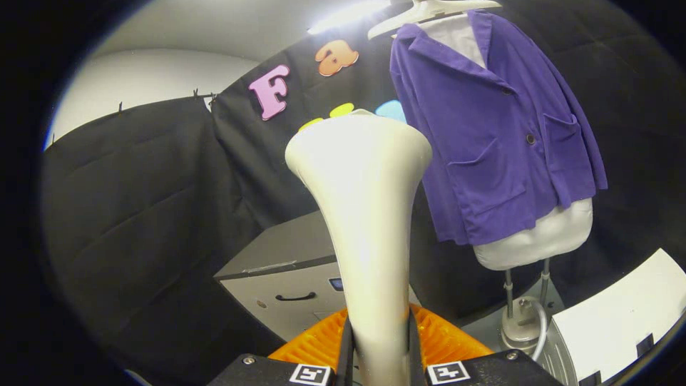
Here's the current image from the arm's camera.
What is the depth value of the garment steamer at (x=364, y=177)?
Answer: 0.120 m
Where along the depth axis is the spot at pixel (x=428, y=88), counting from the camera?
Answer: 0.431 m
distance the spot at pixel (x=458, y=270) and the garment steamer at (x=364, y=177)
Answer: 1.041 m
Of the spot at pixel (x=435, y=140) and the spot at pixel (x=239, y=115), which is a longer way from the camera?
Answer: the spot at pixel (x=239, y=115)
depth of the spot at pixel (x=500, y=287)
Answer: 0.910 m
What is the Euclidean distance between the spot at pixel (x=435, y=140) and the spot at pixel (x=500, y=287)?
Answer: 1.021 m
How far away does the spot at pixel (x=500, y=154) sit from the point where this was shot?
Answer: 0.396 m
Which sits closer to the camera, the spot at pixel (x=458, y=270) or the spot at pixel (x=237, y=224), in this frame?
Answer: the spot at pixel (x=458, y=270)
